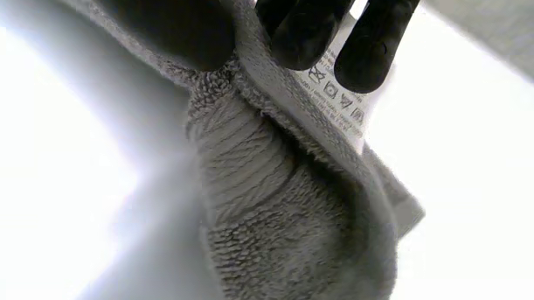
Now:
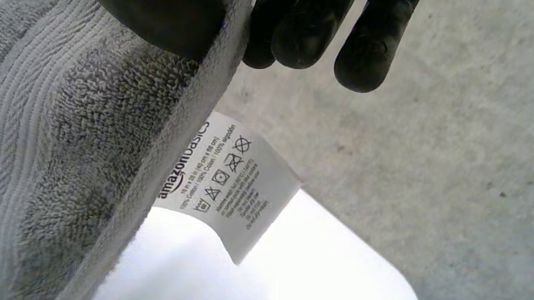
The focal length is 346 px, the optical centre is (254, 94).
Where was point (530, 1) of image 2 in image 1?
out of view
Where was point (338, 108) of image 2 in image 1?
out of view
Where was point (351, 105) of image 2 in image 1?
out of view
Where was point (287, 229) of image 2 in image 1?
[441, 80]
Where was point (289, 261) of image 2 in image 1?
[449, 106]
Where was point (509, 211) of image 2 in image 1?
out of view
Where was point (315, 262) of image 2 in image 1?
[473, 109]
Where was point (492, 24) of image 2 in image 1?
out of view
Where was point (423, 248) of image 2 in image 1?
out of view
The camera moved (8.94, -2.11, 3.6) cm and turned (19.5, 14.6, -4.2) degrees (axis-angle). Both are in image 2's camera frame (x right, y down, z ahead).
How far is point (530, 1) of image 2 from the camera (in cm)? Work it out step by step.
Match in image 1: out of view, so can't triangulate
Estimated depth ~ 48.9 cm
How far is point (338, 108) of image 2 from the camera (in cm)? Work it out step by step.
Match in image 1: out of view, so can't triangulate
Estimated depth ~ 60.5 cm
